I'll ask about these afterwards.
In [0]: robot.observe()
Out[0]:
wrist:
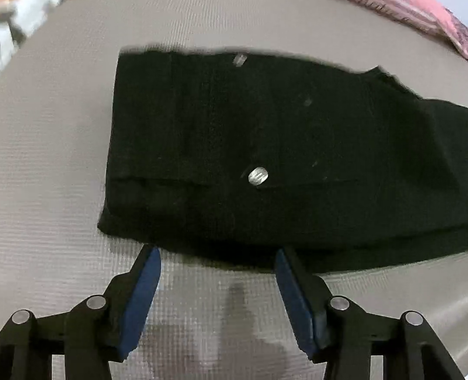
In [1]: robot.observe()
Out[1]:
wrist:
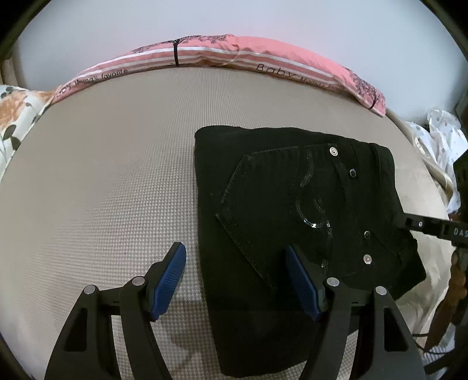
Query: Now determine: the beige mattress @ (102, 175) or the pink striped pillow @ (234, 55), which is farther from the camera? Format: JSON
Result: {"result": "pink striped pillow"}
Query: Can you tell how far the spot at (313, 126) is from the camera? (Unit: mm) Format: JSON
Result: {"result_mm": 277}
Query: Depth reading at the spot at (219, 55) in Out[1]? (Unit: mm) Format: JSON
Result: {"result_mm": 306}
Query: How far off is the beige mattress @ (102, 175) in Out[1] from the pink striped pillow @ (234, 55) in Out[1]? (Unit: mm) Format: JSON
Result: {"result_mm": 353}
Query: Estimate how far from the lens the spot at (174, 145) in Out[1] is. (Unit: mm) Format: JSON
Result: {"result_mm": 208}
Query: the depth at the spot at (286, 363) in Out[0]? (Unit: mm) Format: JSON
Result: {"result_mm": 185}
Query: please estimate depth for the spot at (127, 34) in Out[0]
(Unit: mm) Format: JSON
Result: {"result_mm": 295}
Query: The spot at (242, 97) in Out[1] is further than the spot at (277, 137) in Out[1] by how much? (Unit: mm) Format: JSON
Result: {"result_mm": 111}
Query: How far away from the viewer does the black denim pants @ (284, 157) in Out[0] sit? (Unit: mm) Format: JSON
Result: {"result_mm": 204}
